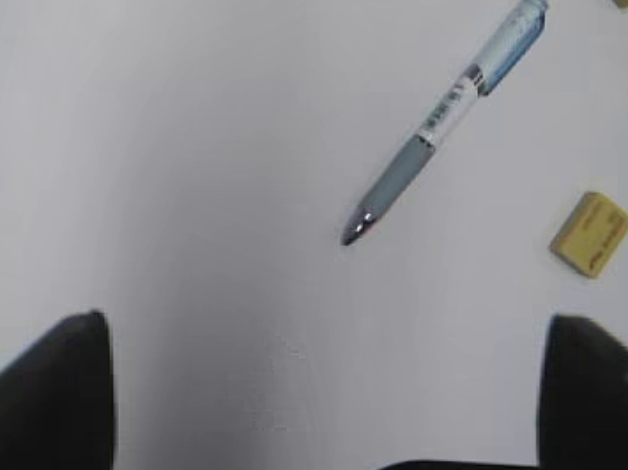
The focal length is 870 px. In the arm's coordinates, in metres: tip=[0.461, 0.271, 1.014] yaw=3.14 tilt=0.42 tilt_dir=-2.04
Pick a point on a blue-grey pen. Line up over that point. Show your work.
Blue-grey pen: pixel (520, 30)
Spot straight below the gripper: (197, 226)
Gap right in the image ≈ 0.138 m
Gap up in the image ≈ 0.084 m
Image right, in the arm's axes = (cos(yaw), sin(yaw)) = (cos(3.14), sin(3.14)) = (-1.000, 0.002)
Image up, in the arm's axes = (-sin(yaw), cos(yaw)) = (-0.002, -1.000)
Move = gap right × image right + gap up × image up = 0.138 × (-1.000, 0.002) + 0.084 × (-0.002, -1.000) = (-0.138, -0.084) m
Target = tip + move = (0.461, 0.271) + (-0.138, -0.084) = (0.323, 0.187) m
Length of the move = √((-0.138)² + (-0.084)²) = 0.162 m
Lined up to begin with (within 0.02 m)? 0.162 ≥ 0.02, so no
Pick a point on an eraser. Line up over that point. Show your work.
Eraser: pixel (595, 228)
Spot straight below the gripper: (197, 226)
Gap right in the image ≈ 0.171 m
Gap up in the image ≈ -0.002 m
Image right, in the arm's axes = (cos(yaw), sin(yaw)) = (cos(3.14), sin(3.14)) = (-1.000, 0.002)
Image up, in the arm's axes = (-sin(yaw), cos(yaw)) = (-0.002, -1.000)
Move = gap right × image right + gap up × image up = 0.171 × (-1.000, 0.002) + (-0.002) × (-0.002, -1.000) = (-0.171, 0.002) m
Target = tip + move = (0.461, 0.271) + (-0.171, 0.002) = (0.290, 0.273) m
Length of the move = √((-0.171)² + 0.002²) = 0.171 m
Lined up to begin with (within 0.02 m)? 0.171 ≥ 0.02, so no
